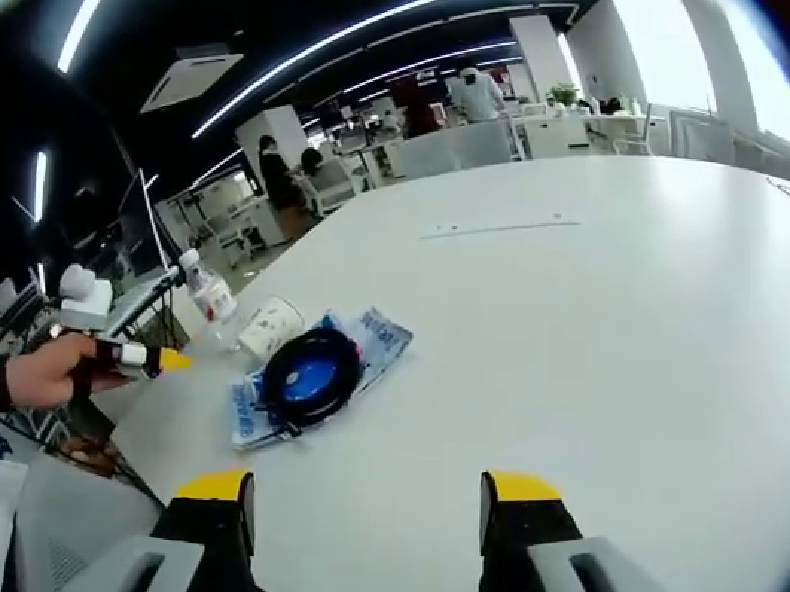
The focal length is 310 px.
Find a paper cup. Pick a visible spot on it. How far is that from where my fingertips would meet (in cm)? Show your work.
Where the fingertips would meet: pixel (384, 462), depth ≈ 12.8 cm
Paper cup: pixel (275, 325), depth ≈ 40.3 cm
Ahead = object depth - fingertip depth = 40.3 - 12.8 = 27.5 cm
Right of the fingertips ≈ -12.0 cm
Down from the fingertips ≈ -6.8 cm
Distance = √(ahead² + right² + down²) = √(27.5² + (-12.0)² + (-6.8)²) = 30.8 cm
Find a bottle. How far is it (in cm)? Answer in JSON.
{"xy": [210, 290], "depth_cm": 43.3}
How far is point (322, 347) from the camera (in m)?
0.35
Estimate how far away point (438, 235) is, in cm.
55.1
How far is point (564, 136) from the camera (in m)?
2.14
